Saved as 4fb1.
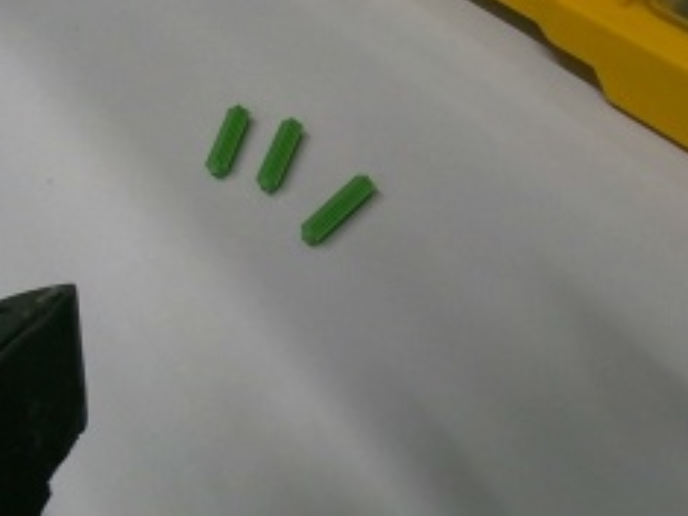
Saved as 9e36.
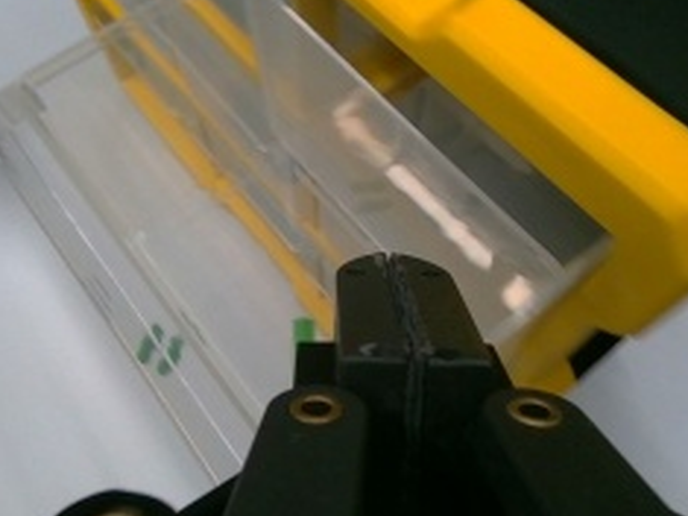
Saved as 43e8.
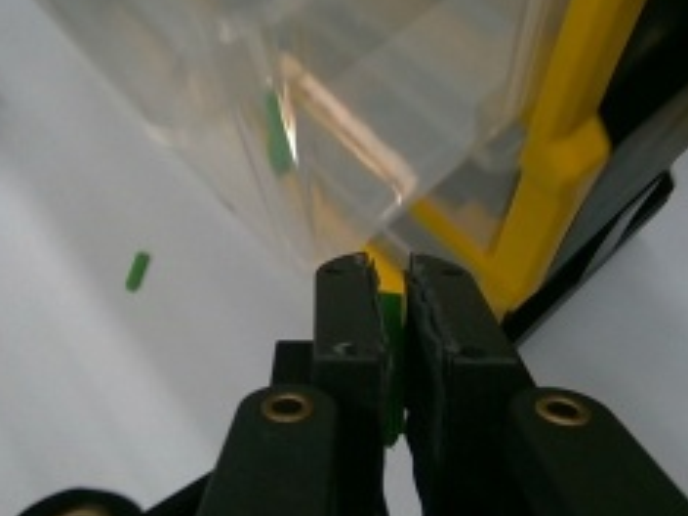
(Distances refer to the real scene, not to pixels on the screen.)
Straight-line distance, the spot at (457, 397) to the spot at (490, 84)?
approx 3.5 in
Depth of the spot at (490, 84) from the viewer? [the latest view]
5.7 in, roughly.
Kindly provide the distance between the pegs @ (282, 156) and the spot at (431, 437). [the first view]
Straight line: 3.6 in.
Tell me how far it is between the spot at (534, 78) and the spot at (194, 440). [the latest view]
That's roughly 10.8 in.
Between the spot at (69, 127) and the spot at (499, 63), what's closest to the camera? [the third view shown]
Closer: the spot at (499, 63)
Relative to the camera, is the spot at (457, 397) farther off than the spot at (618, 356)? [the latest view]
No
